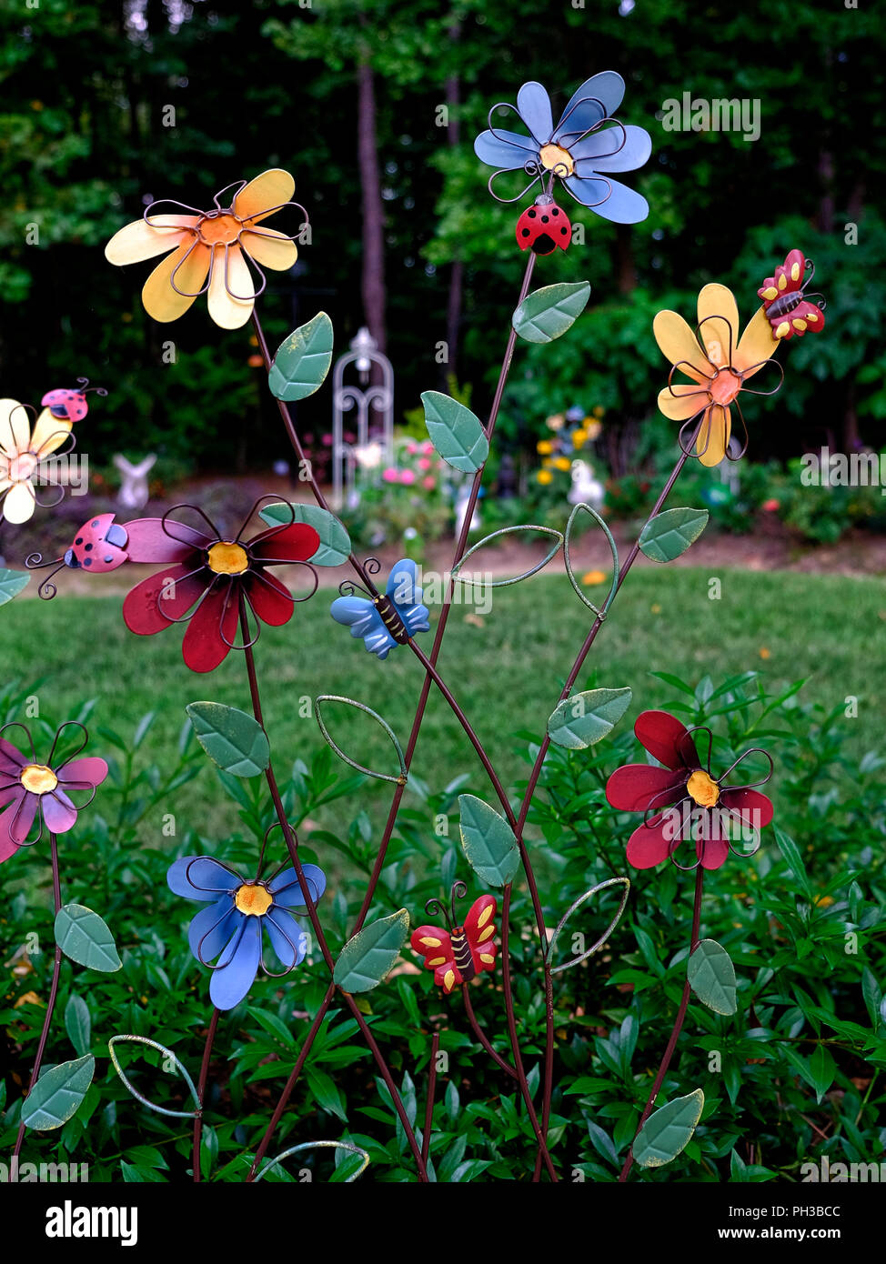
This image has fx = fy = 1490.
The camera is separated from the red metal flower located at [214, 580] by 1087 mm.
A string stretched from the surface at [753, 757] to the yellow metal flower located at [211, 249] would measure 824 mm.
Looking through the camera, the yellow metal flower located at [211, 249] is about 1095 mm away.
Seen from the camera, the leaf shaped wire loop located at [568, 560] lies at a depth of 1204 mm.
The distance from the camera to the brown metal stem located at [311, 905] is 1142 mm.
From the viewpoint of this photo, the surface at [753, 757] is 1599 mm away.
